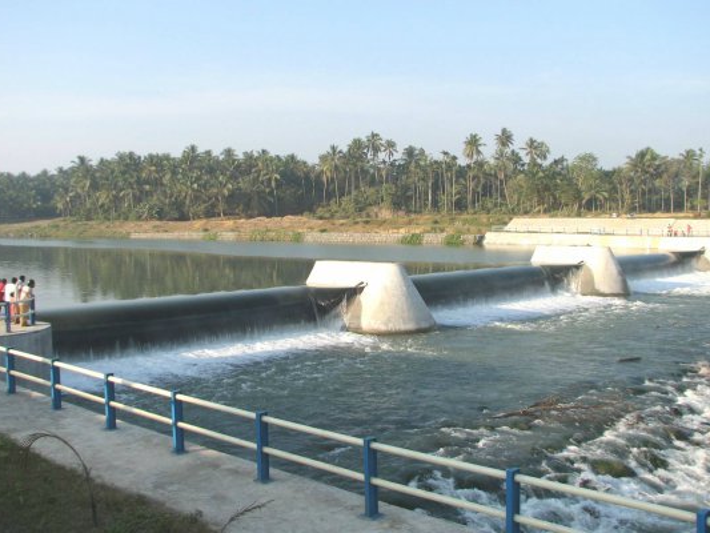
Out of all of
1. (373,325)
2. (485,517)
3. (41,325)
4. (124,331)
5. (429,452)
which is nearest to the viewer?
(485,517)

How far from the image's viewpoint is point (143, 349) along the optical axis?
20442 mm

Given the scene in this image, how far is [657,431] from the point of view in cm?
1368

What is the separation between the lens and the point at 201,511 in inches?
288

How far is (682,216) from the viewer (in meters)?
77.0

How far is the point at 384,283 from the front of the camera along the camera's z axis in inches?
969

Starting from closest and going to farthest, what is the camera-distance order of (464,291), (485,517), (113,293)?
(485,517), (464,291), (113,293)

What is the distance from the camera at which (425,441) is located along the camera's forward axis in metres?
13.1

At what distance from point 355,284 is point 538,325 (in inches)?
272

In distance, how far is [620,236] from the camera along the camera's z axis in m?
59.1

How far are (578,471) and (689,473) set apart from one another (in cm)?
175

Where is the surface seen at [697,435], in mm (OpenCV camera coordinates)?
(6357, 3130, 13508)

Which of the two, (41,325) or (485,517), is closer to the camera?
(485,517)

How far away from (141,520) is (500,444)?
7.57 meters

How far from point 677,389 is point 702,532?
1269 cm

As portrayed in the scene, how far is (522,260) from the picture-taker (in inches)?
2330

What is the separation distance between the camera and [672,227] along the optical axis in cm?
6698

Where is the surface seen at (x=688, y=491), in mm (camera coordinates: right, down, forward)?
(5007, 3376, 10940)

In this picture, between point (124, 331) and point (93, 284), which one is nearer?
point (124, 331)

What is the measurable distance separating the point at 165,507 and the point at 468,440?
6.94 metres

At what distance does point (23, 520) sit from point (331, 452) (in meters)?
6.06

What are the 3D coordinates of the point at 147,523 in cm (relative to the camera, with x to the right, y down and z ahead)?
(-192, 238, 681)

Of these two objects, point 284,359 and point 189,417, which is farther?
point 284,359
